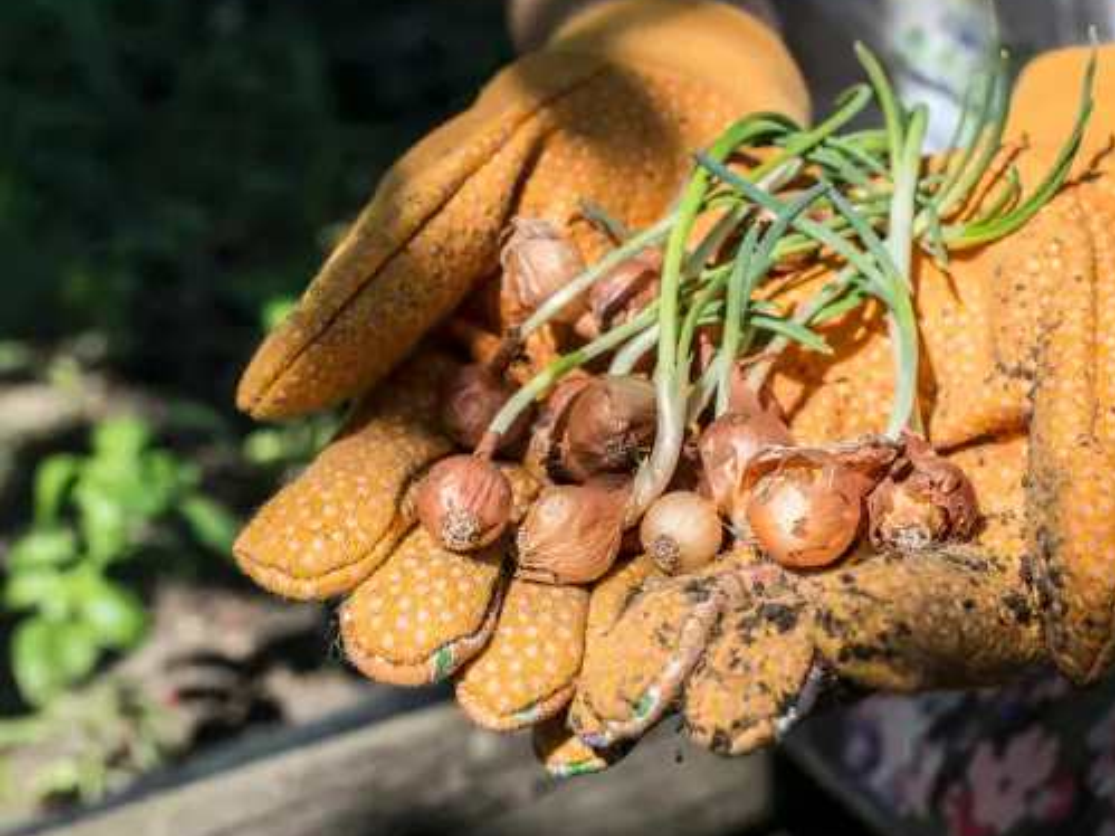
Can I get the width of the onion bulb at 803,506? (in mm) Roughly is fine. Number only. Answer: 26
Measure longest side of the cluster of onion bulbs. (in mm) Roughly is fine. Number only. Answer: 119
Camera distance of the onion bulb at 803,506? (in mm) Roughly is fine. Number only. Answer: 484
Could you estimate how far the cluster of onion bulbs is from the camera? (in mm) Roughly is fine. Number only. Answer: 508
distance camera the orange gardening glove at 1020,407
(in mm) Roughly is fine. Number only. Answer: 506
